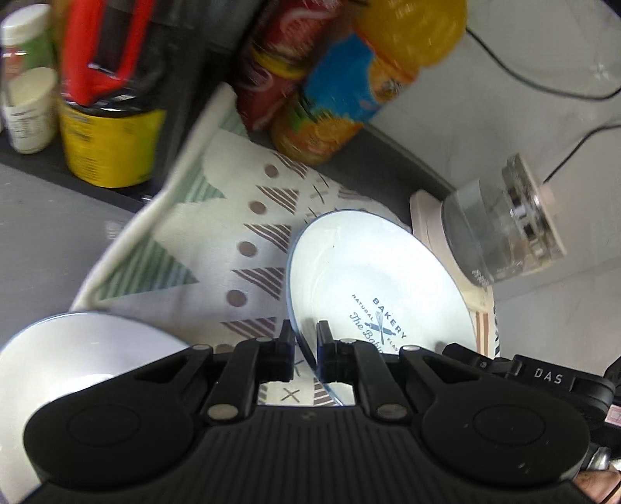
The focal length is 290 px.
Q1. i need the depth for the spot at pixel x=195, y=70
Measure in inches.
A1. Around 5 inches.

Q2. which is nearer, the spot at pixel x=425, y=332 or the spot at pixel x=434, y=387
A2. The spot at pixel x=434, y=387.

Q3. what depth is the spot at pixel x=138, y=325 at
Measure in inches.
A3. Around 6 inches.

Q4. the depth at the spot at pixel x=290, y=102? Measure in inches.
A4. Around 11 inches.

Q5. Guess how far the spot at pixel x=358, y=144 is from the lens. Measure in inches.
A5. Around 14 inches.

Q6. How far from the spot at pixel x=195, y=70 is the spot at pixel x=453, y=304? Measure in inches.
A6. Around 10 inches.

